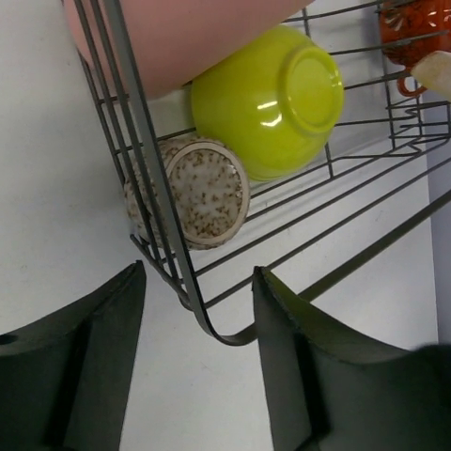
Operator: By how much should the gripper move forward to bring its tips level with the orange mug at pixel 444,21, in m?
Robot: roughly 0.274 metres
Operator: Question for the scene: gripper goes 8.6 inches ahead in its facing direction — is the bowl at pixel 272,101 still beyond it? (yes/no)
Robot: no
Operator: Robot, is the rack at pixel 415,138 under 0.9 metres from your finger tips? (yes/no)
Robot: yes
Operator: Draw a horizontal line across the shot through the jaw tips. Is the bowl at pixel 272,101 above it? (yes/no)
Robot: yes
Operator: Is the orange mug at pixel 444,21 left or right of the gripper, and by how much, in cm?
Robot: right 21.1 centimetres
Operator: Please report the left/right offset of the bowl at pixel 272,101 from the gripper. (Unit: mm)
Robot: right 39 millimetres
